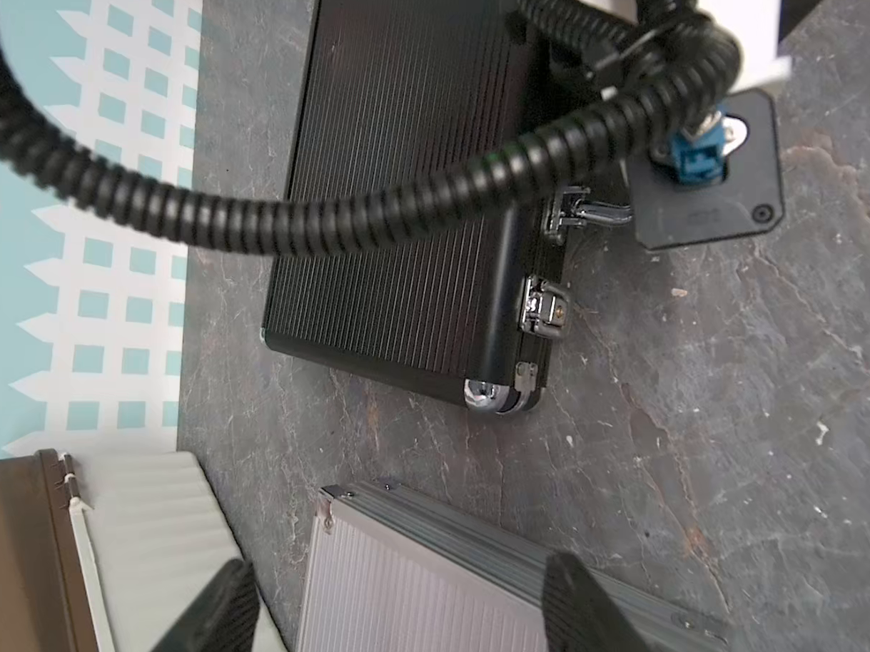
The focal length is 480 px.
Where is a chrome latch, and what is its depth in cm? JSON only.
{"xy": [544, 314], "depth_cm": 23.4}
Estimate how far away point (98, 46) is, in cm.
61.6
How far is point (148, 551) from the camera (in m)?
0.389
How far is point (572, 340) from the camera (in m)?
0.263
